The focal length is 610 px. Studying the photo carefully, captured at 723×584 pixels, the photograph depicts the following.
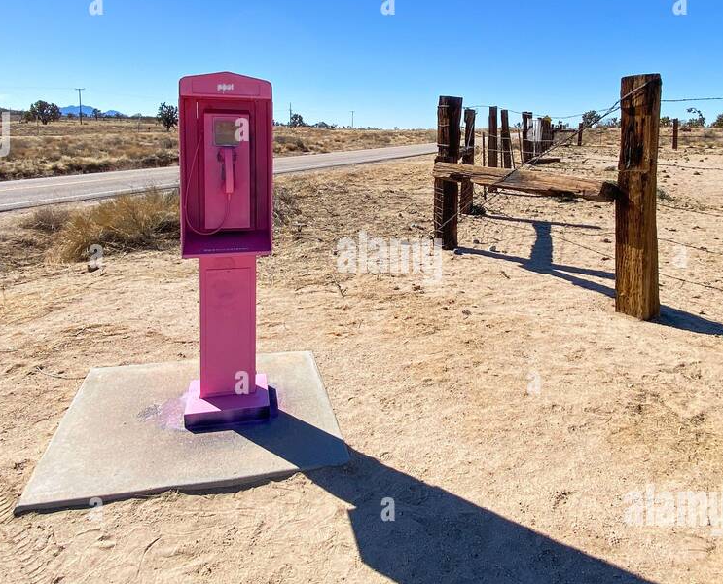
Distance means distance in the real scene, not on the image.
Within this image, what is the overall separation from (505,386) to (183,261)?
5437 millimetres

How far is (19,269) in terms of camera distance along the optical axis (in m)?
8.43

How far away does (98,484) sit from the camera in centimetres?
328

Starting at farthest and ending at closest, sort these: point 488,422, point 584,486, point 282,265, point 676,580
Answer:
point 282,265 → point 488,422 → point 584,486 → point 676,580

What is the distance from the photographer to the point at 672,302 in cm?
641

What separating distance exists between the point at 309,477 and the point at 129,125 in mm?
81514

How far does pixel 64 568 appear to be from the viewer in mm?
2712

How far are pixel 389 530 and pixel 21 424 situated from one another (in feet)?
8.40

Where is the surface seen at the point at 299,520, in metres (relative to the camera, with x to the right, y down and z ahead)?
(-0.30, 1.12, 3.02)

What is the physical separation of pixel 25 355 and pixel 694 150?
1029 inches

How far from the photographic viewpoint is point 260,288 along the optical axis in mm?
7224

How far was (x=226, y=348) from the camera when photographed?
394 cm

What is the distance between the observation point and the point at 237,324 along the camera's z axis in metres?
3.91

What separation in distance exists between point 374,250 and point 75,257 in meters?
4.14

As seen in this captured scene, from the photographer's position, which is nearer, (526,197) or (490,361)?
(490,361)

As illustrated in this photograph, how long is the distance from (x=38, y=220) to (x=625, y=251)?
9335 millimetres

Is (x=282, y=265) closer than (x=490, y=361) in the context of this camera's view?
No

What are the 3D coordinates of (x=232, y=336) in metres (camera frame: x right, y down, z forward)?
(-0.81, 0.28, 3.93)

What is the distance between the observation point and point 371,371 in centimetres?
479

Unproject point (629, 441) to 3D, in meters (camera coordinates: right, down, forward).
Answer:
(1.62, 0.91, 3.64)

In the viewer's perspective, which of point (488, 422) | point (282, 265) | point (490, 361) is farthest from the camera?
point (282, 265)

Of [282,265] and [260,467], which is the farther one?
[282,265]

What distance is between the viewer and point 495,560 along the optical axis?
8.86ft
